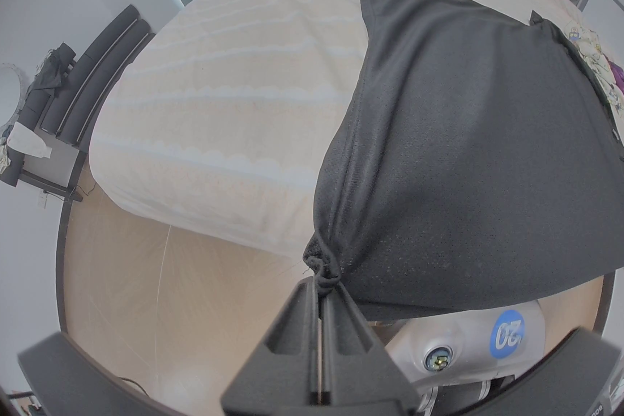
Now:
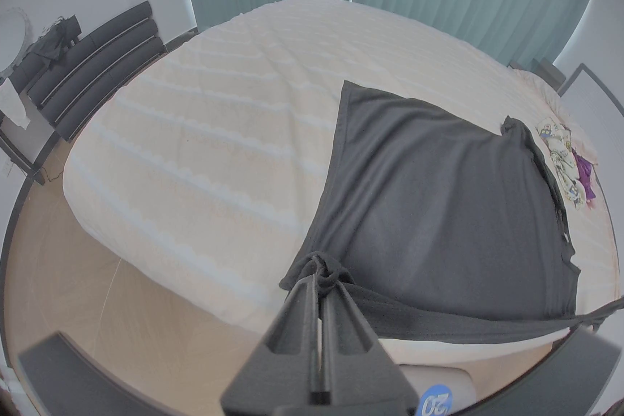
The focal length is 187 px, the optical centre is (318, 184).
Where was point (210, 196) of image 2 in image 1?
[233, 100]
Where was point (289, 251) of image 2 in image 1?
[332, 126]
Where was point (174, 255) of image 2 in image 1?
[199, 168]
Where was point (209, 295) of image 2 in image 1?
[243, 201]
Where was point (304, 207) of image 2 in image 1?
[340, 82]
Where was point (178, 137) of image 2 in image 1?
[192, 70]
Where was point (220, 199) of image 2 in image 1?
[244, 99]
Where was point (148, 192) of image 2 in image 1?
[168, 122]
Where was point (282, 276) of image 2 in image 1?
[328, 155]
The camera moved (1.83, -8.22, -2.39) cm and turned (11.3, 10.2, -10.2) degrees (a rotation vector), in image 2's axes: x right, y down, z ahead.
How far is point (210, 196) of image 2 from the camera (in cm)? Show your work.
Same point in image 1: (233, 100)
Lens distortion: too large to triangulate
Estimated depth ≈ 19.4 cm
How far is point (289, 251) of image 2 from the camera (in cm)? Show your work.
Same point in image 1: (332, 126)
Lens distortion: small
With the camera's turn undone = (332, 126) rotated by (-11.3, -10.2, 10.2) degrees = (305, 165)
Parallax in y = 165 - 251 = -86 px
Pixels from centre = 165 - 184 = -19 px
Depth = (focal length × move down - pixels from centre × move ahead) / parallax = (187 × (-8.22) - (-19) × (-2.39)) / (-86) = (-1537.14 - 45.41) / (-86) = -1582.55 / (-86) = 18.4 cm
